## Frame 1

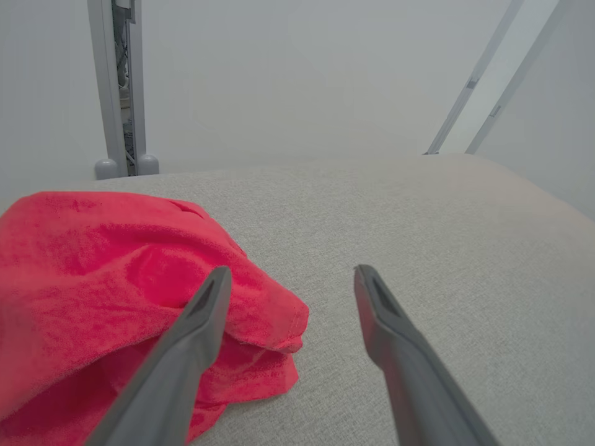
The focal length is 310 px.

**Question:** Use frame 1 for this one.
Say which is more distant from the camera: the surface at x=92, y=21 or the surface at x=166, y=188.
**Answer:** surface at x=92, y=21

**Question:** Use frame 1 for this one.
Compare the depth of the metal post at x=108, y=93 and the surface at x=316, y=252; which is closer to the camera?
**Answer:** surface at x=316, y=252

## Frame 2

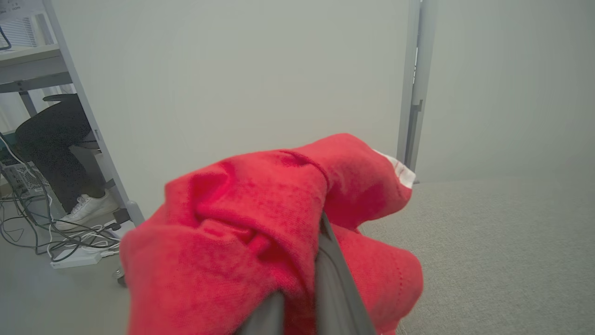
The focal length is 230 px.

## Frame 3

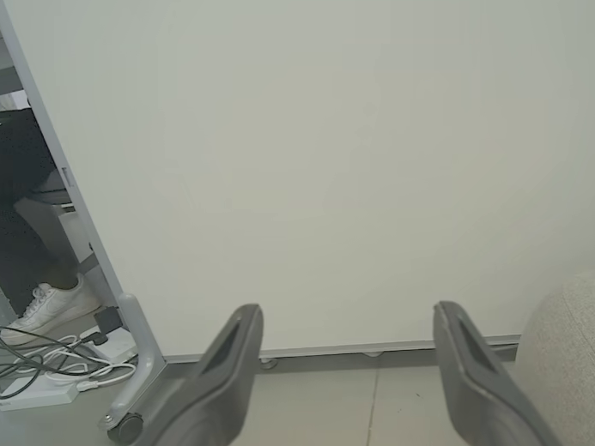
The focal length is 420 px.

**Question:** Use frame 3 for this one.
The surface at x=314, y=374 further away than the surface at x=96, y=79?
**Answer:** yes

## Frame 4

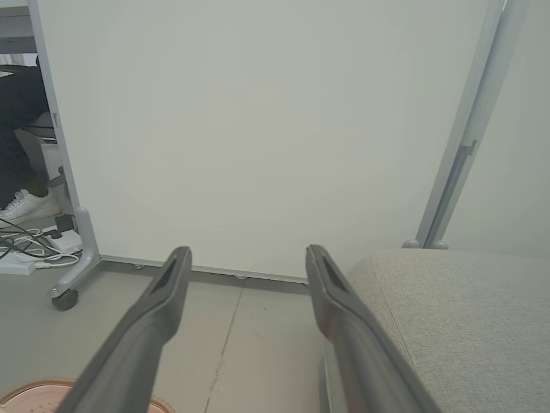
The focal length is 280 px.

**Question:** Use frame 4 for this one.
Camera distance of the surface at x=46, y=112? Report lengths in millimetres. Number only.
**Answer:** 1065

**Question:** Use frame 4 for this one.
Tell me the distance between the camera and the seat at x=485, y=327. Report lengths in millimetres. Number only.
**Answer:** 316

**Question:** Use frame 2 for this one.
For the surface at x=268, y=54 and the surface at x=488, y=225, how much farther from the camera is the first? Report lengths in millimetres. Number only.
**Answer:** 302

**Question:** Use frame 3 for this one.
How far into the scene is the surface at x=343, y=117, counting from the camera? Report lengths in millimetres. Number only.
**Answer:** 659

